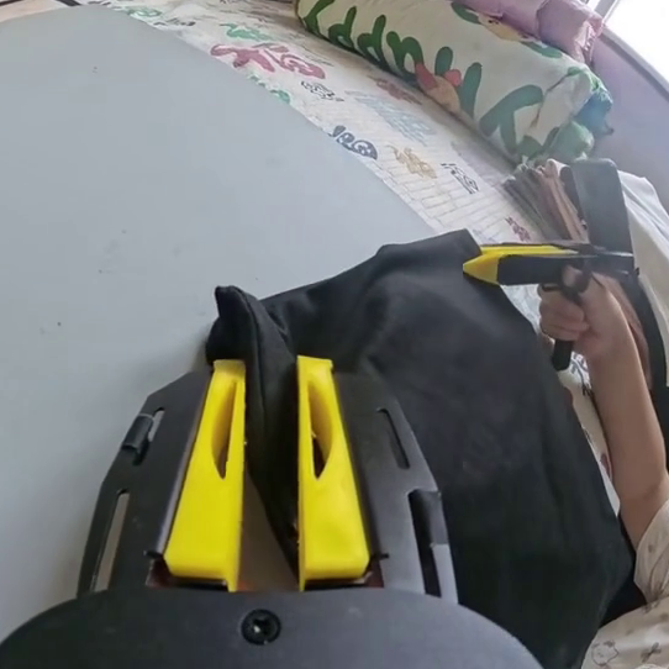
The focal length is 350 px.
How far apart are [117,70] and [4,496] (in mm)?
618

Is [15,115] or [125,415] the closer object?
[125,415]

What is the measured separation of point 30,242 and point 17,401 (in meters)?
0.14

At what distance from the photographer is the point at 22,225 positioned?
206 millimetres

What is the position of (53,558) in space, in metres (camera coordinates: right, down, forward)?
(-0.146, 0.122, 0.120)

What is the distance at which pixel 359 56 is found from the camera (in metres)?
1.01

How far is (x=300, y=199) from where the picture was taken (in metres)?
0.35

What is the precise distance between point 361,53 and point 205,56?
2.408 feet

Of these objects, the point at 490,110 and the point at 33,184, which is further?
the point at 490,110

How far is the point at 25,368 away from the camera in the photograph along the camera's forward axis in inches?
6.38

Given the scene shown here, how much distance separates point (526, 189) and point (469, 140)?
0.25 m

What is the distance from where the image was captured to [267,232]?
12.13 inches

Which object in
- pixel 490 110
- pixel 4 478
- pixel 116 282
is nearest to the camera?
pixel 4 478

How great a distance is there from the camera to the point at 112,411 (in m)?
0.18

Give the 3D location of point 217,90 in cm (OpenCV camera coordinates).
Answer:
(-16.4, -38.2, 44.2)

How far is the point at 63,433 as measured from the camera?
0.16 meters

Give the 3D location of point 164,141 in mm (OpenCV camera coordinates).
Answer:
(-183, -224, 328)

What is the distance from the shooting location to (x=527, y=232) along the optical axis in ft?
2.09

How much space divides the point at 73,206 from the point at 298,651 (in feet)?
1.11

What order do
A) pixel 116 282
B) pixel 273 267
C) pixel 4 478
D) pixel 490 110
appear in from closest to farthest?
pixel 4 478, pixel 116 282, pixel 273 267, pixel 490 110

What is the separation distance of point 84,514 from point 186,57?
2.410ft

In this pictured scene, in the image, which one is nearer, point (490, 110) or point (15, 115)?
point (15, 115)

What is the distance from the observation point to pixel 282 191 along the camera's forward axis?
34.9cm
